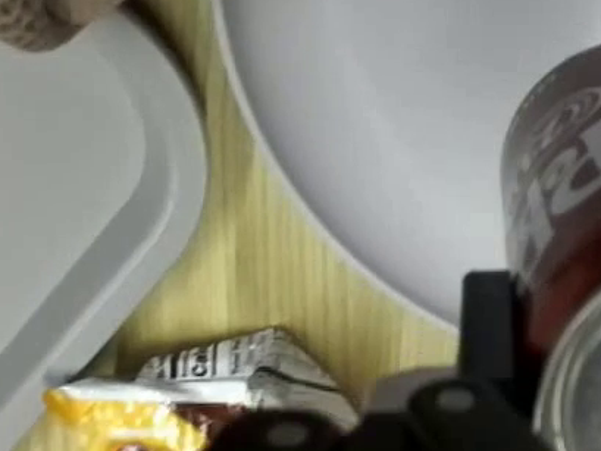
What's the depth to pixel (x=185, y=146)? -> About 12.1 inches
Find the depth of pixel (x=510, y=434). -> About 4.4 inches
Could you estimate how far pixel (x=219, y=28) is from the camera? -> About 11.4 inches
Is the distance from the camera to pixel (x=443, y=96) greater than the distance to pixel (x=206, y=360)? -> No
Does pixel (x=438, y=350) sit beyond the 24 inches mark from the camera? -> No
Need depth of pixel (x=259, y=322) from the camera. -> About 14.2 inches
